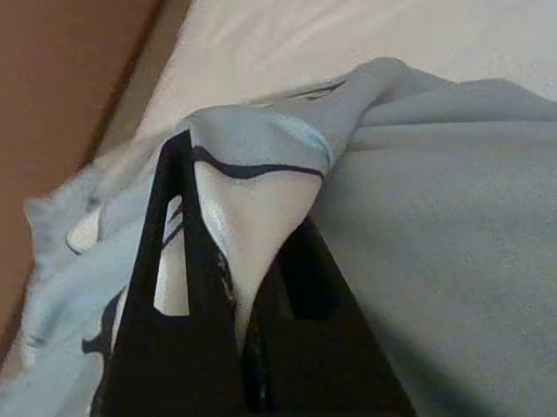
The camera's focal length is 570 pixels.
Question: Depth reading at the spot at pixel (56, 5)? A rough figure will do.
Answer: 157 centimetres.

Question: Depth reading at the spot at pixel (69, 46)? A rough figure will do.
Answer: 161 centimetres.

Question: Depth reading at the spot at pixel (449, 21)? A rough figure will do.
Answer: 67 centimetres.

Question: Depth reading at the spot at pixel (108, 56)? A rough figure will do.
Answer: 176 centimetres.

Question: Depth reading at the spot at pixel (55, 111)? A rough figure will do.
Answer: 155 centimetres.

Question: Depth reading at the spot at pixel (56, 171)? A rough figure will do.
Answer: 155 centimetres.

Question: What's the range from the camera to the spot at pixel (521, 48)? A rough figure will do.
Answer: 61 centimetres.

Question: Estimate the distance that separates the spot at pixel (521, 48) and the spot at pixel (108, 56). A rough figure will do.
Answer: 143 centimetres.

